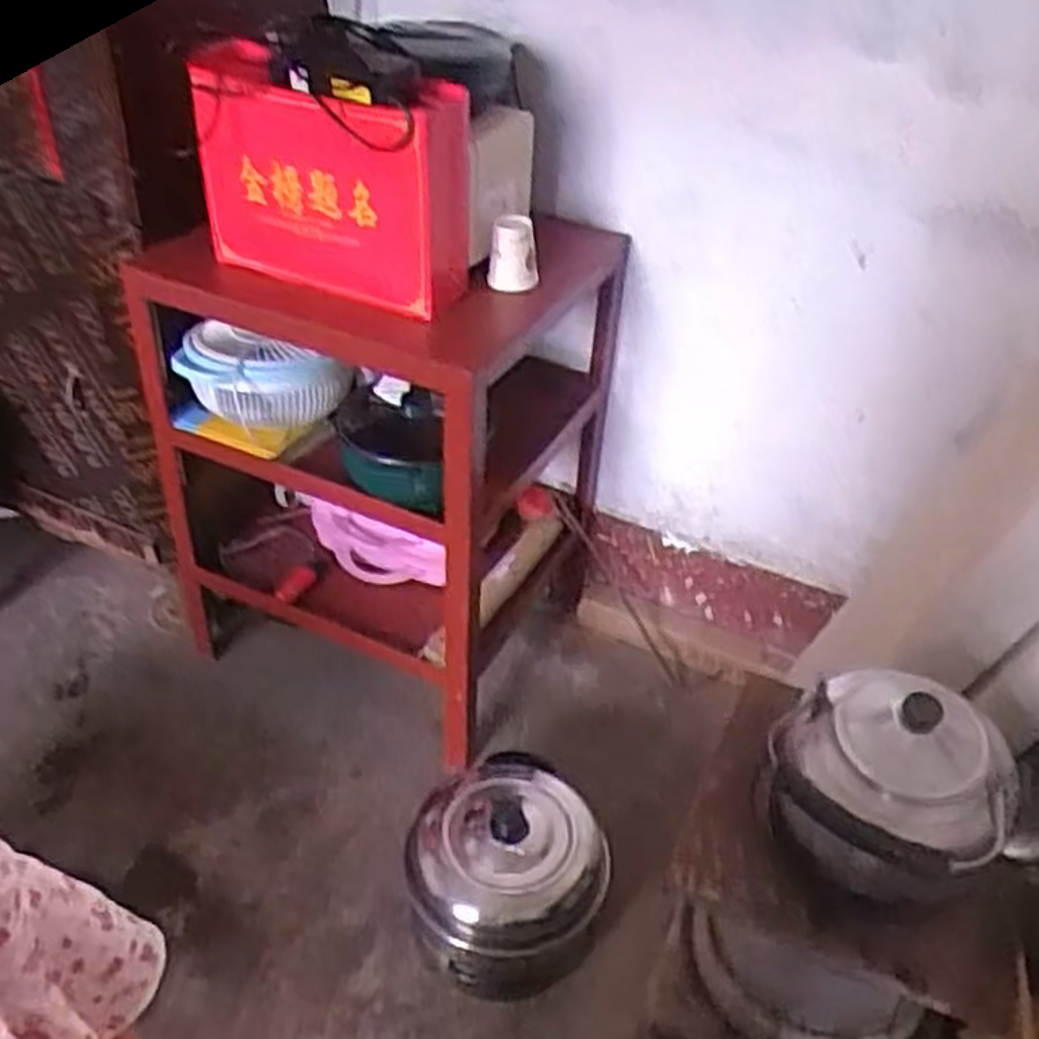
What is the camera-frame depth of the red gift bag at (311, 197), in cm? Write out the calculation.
Edge pixels: (199, 165), (470, 165)
Actual size across the view ≈ 36.9 cm
Size in pixels = 470 - 199 = 271 px
Focal length ≈ 1050 px
Distance = focal length * actual size / size in pixels = 1050 * 36.9 / 271 = 143.0 cm
